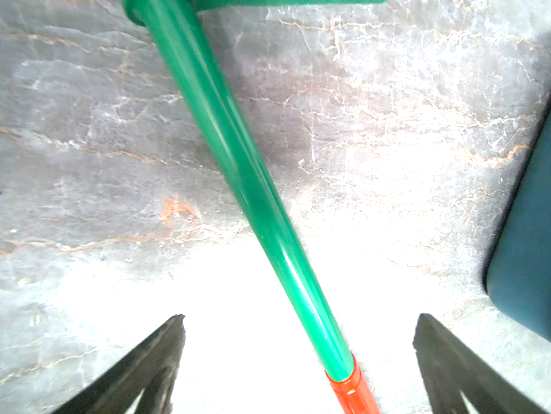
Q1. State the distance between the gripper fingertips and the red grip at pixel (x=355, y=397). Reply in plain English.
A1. About 4.7 inches from the red grip at pixel (x=355, y=397).

